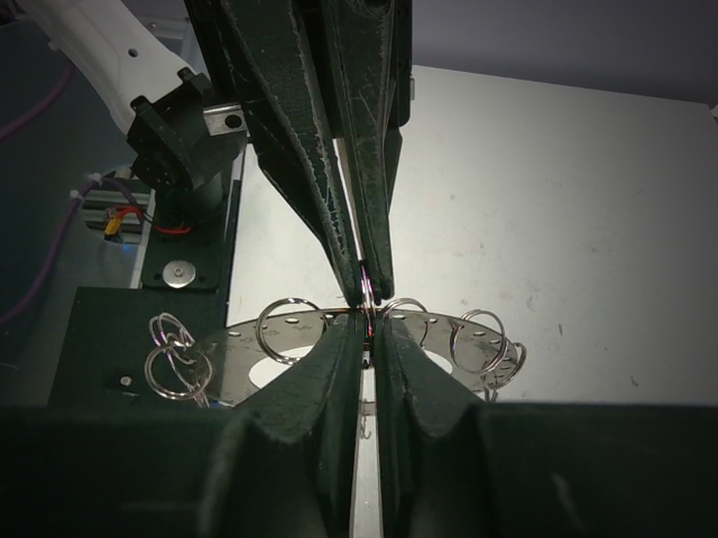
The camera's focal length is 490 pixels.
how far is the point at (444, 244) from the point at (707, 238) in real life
~37.3 cm
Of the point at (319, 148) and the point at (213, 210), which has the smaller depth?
The point at (319, 148)
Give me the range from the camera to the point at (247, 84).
~13.9 cm
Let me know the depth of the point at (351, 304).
~14.0 cm
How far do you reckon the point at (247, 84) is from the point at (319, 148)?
~3.1 cm
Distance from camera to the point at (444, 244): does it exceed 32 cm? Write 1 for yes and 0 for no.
1
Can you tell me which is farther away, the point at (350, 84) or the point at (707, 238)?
The point at (707, 238)
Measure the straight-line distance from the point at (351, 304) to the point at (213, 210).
~38.6 cm
